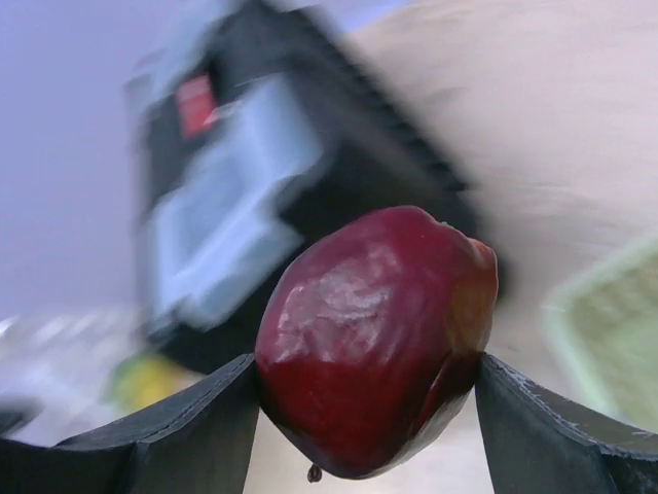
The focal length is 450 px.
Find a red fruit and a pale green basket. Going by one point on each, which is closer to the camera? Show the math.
Red fruit: pixel (375, 328), depth ≈ 12.1 cm
Pale green basket: pixel (623, 313), depth ≈ 25.6 cm
Comparison: 12.1 < 25.6
Closer: red fruit
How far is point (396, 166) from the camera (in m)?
0.224
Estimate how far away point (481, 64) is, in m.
0.466
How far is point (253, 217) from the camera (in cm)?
23.5
